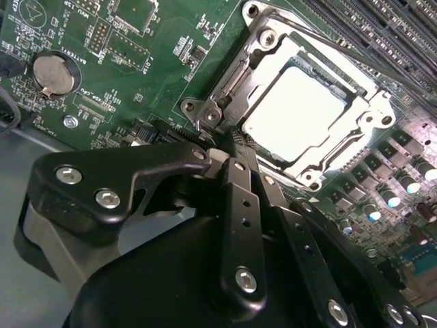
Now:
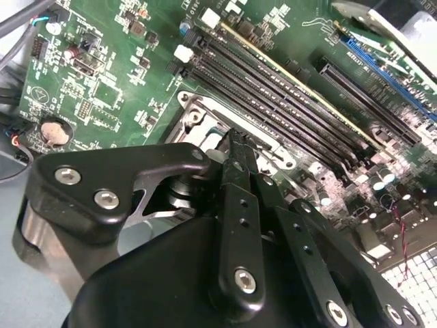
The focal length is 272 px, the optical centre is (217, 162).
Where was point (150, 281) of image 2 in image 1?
on the gripper
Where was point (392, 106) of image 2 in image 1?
out of view
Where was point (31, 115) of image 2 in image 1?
[19, 48]
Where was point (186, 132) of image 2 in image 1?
[252, 67]
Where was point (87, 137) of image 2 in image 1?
[100, 83]
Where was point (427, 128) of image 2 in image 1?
out of view
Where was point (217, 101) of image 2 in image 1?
[299, 18]
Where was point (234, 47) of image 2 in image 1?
out of view
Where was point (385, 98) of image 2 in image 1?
out of view
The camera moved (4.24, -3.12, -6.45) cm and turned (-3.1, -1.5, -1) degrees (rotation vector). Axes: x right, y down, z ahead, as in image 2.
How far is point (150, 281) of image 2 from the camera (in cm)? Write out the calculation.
In image 1: it moves with the camera, so can't triangulate
Depth by eye ≈ 6.0 cm
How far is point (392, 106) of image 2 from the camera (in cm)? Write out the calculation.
In image 1: out of view, so can't triangulate
Depth by eye ≈ 17.9 cm
